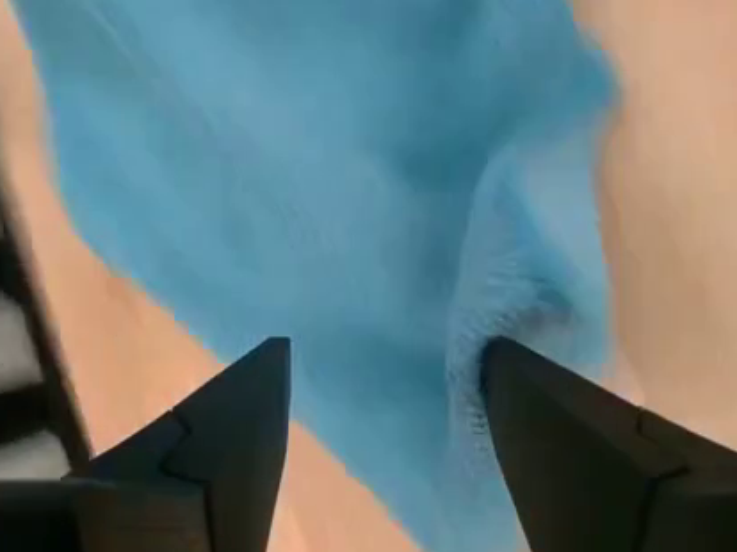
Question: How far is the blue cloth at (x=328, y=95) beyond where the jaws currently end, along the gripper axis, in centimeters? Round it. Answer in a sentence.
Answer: Projected onto the approach axis, the distance from the fingertips to the blue cloth at (x=328, y=95) comes to 11 cm.

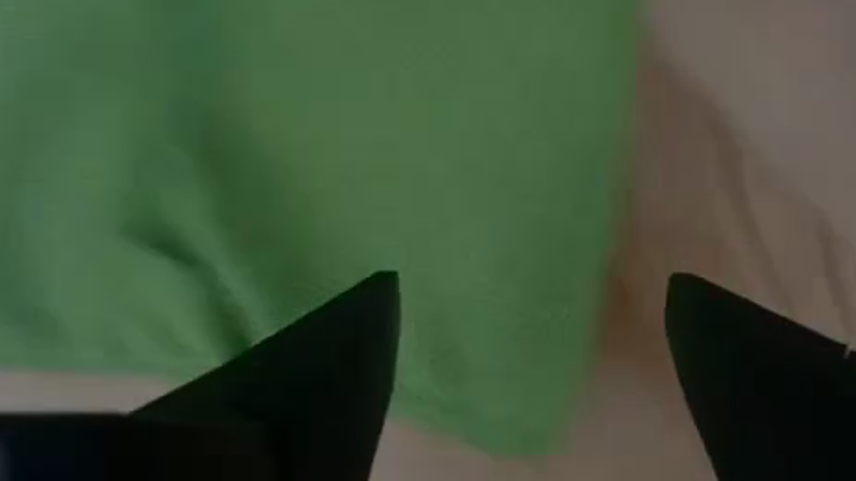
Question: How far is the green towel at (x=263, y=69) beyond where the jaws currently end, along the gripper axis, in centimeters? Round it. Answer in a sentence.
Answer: Projected onto the approach axis, the distance from the fingertips to the green towel at (x=263, y=69) comes to 6 cm.

